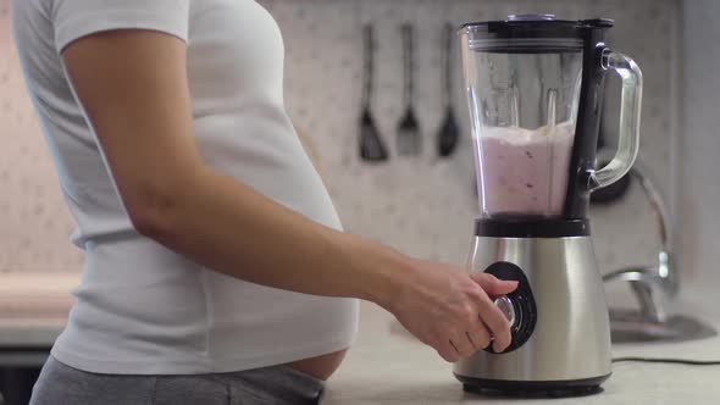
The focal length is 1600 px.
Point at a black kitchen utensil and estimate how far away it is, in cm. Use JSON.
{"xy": [366, 120], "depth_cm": 331.2}
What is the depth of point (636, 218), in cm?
330.7
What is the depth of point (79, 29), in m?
1.519
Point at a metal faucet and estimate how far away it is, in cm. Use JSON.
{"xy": [659, 273], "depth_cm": 275.2}
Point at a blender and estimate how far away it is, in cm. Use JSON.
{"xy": [542, 194], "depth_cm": 177.6}
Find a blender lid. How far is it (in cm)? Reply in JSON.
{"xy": [531, 33], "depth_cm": 178.0}
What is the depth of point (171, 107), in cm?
152.3
